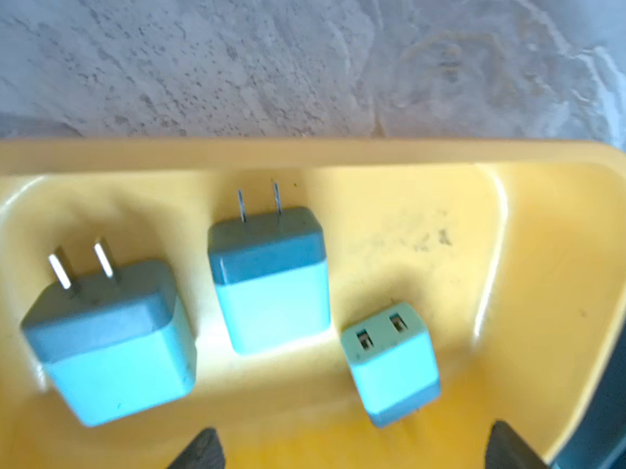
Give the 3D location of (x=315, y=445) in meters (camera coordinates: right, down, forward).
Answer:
(0.002, 0.102, 0.189)

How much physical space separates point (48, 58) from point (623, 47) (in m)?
0.233

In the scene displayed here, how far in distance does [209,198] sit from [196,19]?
5.6 cm

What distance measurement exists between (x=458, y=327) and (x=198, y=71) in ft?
0.576

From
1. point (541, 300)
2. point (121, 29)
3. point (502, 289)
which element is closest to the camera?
point (121, 29)

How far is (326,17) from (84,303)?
4.80 inches

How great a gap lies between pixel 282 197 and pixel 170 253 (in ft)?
0.154

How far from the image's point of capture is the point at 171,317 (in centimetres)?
13.3

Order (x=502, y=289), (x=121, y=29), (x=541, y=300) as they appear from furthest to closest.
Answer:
(x=502, y=289) → (x=541, y=300) → (x=121, y=29)

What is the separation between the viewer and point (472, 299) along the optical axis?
19.6 cm

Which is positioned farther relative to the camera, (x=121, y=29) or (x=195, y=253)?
(x=195, y=253)

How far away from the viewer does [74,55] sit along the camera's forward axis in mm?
118

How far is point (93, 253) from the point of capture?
0.141m

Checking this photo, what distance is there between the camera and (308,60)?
132 mm

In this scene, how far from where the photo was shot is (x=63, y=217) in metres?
0.134

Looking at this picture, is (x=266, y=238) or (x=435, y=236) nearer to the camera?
(x=266, y=238)

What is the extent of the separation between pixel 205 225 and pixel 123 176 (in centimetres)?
3.1

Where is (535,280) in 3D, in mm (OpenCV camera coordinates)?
(108, 21, 164)

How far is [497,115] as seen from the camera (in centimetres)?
15.7

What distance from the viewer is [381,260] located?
172 millimetres

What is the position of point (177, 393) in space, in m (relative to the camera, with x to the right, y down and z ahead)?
(-0.049, 0.055, 0.141)

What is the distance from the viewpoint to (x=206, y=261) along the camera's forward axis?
153mm

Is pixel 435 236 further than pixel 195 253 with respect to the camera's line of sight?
Yes
